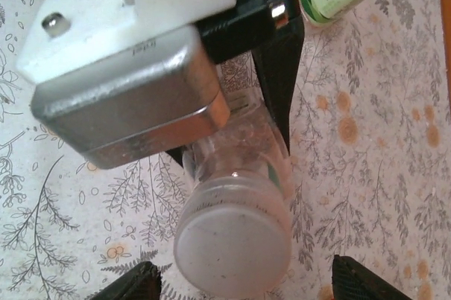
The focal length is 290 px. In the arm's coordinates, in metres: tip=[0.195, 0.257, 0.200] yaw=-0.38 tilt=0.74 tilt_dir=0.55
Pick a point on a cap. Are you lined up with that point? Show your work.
Cap: pixel (232, 246)
Going straight down, the gripper lands at: (245, 271)
Gap right in the picture ≈ -0.006 m
Gap up in the picture ≈ 0.009 m
Picture right, in the arm's axes = (cos(yaw), sin(yaw)) = (cos(-0.38), sin(-0.38)) = (0.929, -0.371)
Picture up, in the arm's axes = (-sin(yaw), cos(yaw)) = (0.371, 0.929)
Move = gap right × picture right + gap up × picture up = -0.006 × (0.929, -0.371) + 0.009 × (0.371, 0.929) = (-0.002, 0.011) m
New position = tip + move = (0.195, 0.257) + (-0.002, 0.011) = (0.193, 0.268) m
Distance to move = √((-0.002)² + 0.011²) = 0.011 m
Lined up (within 0.02 m)? 0.011 < 0.02, so yes
